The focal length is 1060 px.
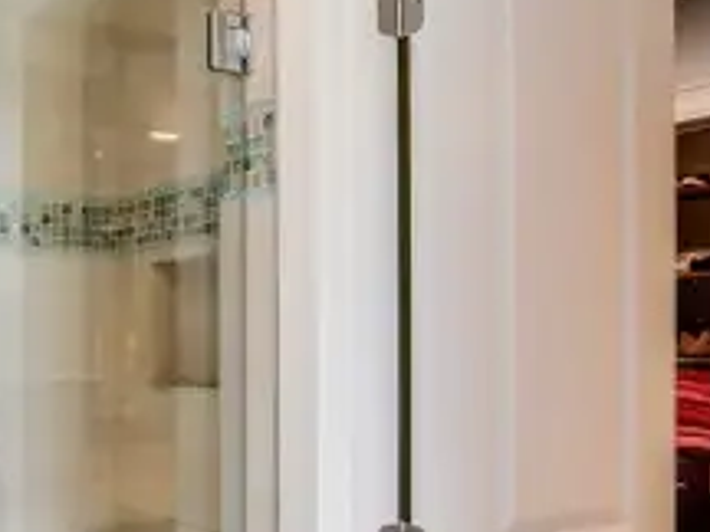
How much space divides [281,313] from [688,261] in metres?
2.25

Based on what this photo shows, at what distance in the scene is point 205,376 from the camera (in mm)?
1976

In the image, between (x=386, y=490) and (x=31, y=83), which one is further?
(x=31, y=83)

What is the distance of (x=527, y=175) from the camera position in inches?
69.3

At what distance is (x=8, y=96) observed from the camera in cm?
241

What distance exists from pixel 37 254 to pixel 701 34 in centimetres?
211

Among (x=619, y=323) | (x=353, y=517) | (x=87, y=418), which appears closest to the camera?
(x=353, y=517)

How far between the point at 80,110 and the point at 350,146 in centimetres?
103

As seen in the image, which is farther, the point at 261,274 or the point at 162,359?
the point at 162,359

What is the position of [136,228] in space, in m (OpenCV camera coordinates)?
(-0.47, -0.08, 2.28)

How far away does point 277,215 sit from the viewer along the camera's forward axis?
1694 millimetres

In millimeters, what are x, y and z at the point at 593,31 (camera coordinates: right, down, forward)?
(372, -378, 1914)

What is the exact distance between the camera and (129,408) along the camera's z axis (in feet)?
7.48

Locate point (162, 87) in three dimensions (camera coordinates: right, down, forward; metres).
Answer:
(-0.39, -0.36, 2.17)

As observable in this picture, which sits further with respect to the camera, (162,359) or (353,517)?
(162,359)

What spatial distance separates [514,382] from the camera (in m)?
1.71

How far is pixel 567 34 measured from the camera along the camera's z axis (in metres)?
1.86

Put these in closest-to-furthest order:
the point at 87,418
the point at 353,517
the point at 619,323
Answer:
1. the point at 353,517
2. the point at 619,323
3. the point at 87,418

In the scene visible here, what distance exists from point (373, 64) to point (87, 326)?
1102 mm

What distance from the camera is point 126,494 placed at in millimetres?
2266

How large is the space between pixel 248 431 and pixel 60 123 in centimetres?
105

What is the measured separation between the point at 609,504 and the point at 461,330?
46cm

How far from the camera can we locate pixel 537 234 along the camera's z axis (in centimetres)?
176
